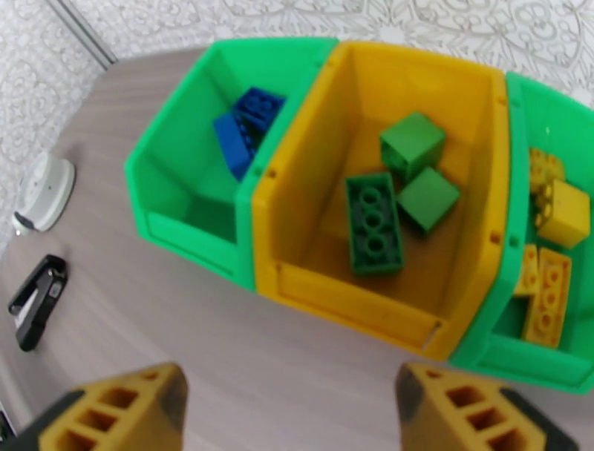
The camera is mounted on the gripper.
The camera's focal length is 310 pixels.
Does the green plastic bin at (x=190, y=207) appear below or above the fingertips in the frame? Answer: Above.
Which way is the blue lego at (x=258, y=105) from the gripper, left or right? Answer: Left.
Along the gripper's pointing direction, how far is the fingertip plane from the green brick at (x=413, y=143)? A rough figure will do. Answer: Approx. 5 inches.
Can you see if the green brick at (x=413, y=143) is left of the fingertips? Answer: No.
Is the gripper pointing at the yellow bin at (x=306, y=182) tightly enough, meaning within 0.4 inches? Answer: No.
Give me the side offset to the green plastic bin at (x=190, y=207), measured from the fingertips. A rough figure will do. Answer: Left: 4 inches.
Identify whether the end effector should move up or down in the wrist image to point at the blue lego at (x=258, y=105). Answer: Up.
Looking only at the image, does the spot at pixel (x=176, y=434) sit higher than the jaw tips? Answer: No.
